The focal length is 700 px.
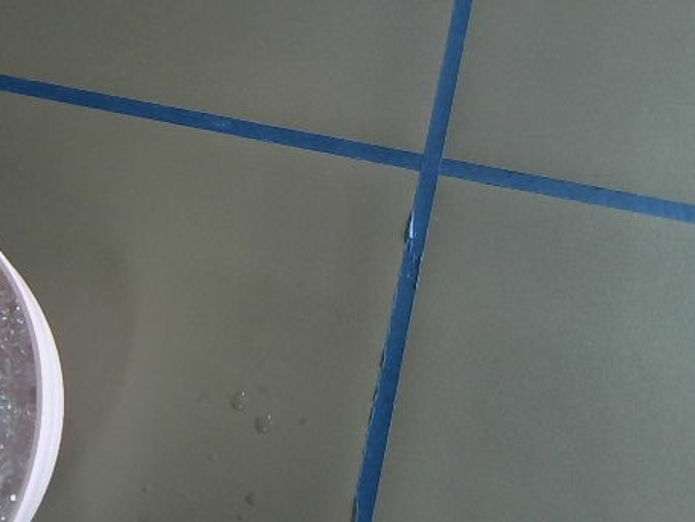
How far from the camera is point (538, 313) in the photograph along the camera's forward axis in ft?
1.237

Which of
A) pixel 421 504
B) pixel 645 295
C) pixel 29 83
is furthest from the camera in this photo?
pixel 29 83

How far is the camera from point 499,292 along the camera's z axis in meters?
0.379

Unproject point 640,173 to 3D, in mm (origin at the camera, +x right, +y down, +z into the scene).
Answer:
(159, -48, 394)

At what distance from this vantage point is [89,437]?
0.361 m

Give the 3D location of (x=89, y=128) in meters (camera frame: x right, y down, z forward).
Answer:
(-0.150, -0.077, 0.398)

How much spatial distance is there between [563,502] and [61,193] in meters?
0.311

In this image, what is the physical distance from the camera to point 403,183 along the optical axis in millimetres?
392

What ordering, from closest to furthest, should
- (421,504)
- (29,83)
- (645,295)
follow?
(421,504) < (645,295) < (29,83)

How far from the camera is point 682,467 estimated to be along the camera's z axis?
362 millimetres

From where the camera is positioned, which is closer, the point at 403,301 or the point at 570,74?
the point at 403,301

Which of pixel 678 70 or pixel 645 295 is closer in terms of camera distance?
pixel 645 295

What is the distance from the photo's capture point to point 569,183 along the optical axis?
39.2cm

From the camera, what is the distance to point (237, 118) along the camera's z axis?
400 mm

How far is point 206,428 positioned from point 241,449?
0.021 m

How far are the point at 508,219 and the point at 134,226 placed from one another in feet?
0.673

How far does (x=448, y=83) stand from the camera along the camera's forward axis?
0.405m

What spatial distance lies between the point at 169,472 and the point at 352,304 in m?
0.127

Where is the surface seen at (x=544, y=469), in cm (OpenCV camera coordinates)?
(9.7, 10.2, 36.1)

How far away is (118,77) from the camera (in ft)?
1.330

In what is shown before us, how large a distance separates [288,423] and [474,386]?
0.318 ft

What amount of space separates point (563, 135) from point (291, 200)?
15.5cm

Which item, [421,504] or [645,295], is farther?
[645,295]
